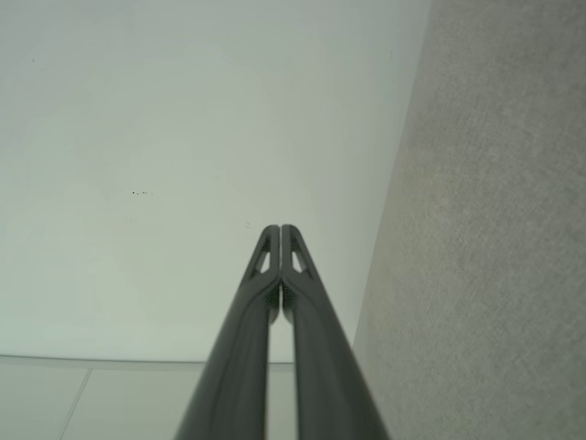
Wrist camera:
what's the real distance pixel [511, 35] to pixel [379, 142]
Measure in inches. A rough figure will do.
Approx. 18in
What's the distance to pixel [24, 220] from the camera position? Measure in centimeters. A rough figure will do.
Approx. 66cm
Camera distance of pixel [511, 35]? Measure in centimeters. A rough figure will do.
Approx. 17cm
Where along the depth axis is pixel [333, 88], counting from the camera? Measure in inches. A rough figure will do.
Approx. 22in
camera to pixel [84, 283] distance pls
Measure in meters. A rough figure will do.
Approx. 0.77m
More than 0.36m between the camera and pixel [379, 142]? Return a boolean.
True
